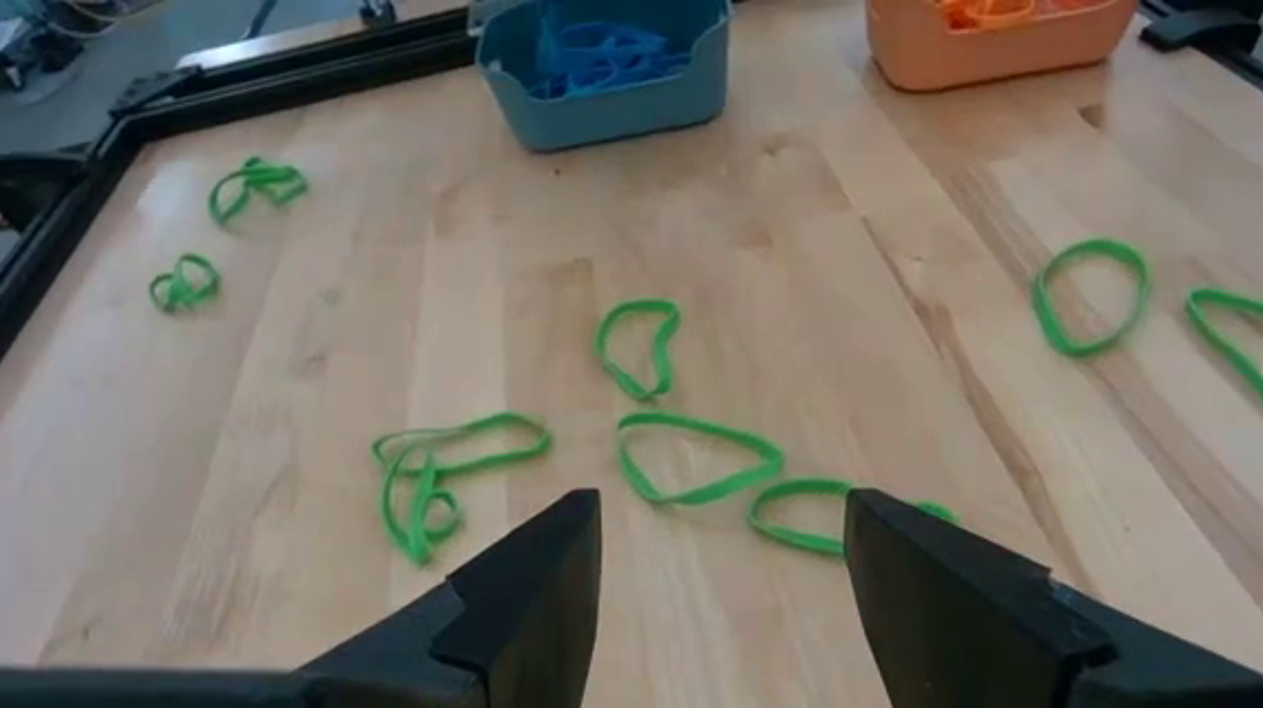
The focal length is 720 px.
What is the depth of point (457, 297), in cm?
38.0
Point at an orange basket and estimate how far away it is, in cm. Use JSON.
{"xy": [950, 43], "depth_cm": 40.5}
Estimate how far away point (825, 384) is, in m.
0.301
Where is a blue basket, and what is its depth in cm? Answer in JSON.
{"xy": [671, 101], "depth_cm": 43.3}
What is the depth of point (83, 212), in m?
0.500
